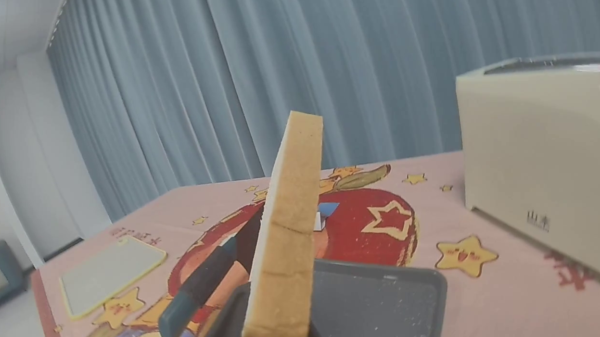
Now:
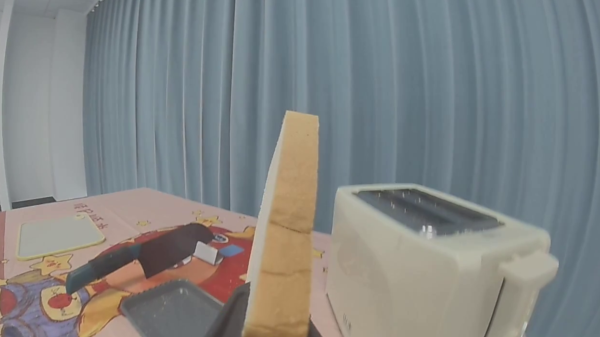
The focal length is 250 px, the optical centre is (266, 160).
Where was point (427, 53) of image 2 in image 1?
out of view
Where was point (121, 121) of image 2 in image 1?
[120, 139]
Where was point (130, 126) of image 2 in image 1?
[131, 139]
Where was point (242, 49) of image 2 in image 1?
[223, 14]
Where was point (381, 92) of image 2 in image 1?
[389, 6]
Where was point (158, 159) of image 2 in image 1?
[172, 160]
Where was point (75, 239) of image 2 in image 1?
[131, 268]
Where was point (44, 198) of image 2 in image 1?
[73, 241]
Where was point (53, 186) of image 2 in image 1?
[76, 226]
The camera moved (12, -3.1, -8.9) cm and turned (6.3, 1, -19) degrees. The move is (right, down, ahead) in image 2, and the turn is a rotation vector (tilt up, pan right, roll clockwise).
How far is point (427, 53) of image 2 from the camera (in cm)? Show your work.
Same point in image 1: out of view, so can't triangulate
Depth ≈ 79.6 cm
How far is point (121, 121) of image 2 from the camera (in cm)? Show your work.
Same point in image 1: (120, 139)
Lens distortion: too large to triangulate
Depth ≈ 225.9 cm
